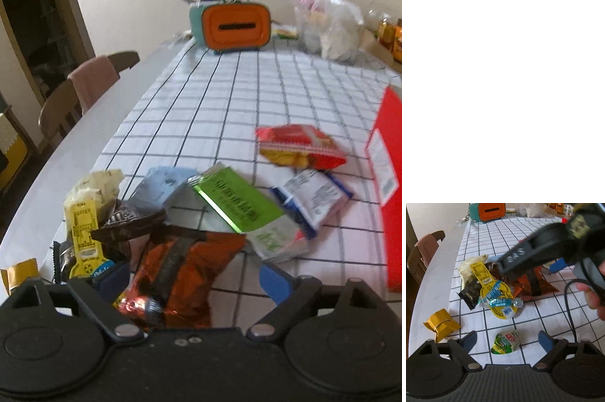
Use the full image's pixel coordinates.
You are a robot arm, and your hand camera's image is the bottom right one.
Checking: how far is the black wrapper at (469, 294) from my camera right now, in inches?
About 7.7 inches
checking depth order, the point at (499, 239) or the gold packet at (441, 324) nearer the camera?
The gold packet at (441, 324)
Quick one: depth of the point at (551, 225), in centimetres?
About 7.2 centimetres
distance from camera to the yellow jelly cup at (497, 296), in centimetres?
About 19.5 centimetres
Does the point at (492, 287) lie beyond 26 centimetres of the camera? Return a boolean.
False
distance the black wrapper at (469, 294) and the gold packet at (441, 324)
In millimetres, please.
About 73 millimetres
